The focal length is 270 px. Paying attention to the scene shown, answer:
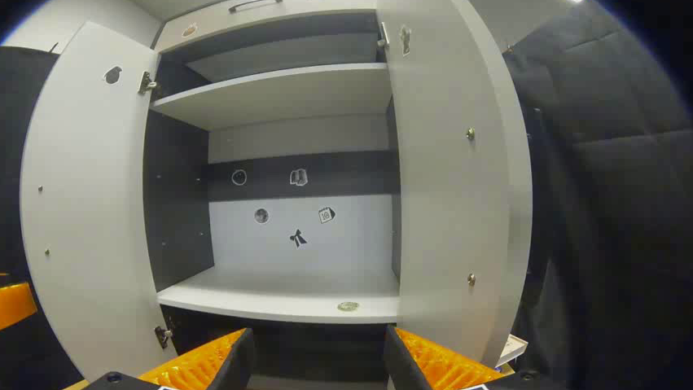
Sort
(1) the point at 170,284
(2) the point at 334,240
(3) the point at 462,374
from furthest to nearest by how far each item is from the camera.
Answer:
(2) the point at 334,240, (1) the point at 170,284, (3) the point at 462,374

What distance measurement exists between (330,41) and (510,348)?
924 mm

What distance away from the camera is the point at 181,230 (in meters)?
0.507

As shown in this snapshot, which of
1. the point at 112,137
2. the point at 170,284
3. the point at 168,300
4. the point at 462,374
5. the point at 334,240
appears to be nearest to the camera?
the point at 462,374

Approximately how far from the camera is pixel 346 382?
1.236 ft

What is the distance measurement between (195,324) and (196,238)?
0.247 meters

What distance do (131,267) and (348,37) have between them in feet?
2.251

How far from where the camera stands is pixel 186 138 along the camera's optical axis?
21.75 inches

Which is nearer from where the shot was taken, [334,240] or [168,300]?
[168,300]

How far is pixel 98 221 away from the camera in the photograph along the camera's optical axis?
0.856ft

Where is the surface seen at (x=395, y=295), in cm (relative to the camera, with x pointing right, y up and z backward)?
(9.0, -19.8, -42.0)

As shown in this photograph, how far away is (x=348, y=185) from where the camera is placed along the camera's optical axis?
640 mm

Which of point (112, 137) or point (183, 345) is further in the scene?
point (183, 345)

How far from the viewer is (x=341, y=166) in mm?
642

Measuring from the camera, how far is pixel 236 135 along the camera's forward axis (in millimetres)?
655

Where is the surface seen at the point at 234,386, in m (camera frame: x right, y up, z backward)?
(-0.051, -0.102, -0.082)

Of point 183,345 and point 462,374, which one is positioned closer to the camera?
point 462,374

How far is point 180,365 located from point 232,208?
617 mm

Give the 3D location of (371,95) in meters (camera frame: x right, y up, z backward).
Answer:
(0.058, 0.241, -0.517)

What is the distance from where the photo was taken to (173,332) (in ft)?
1.230

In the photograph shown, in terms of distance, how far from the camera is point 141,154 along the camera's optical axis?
1.247 feet

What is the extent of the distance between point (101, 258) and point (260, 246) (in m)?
0.416

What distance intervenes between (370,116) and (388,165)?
6.00 inches
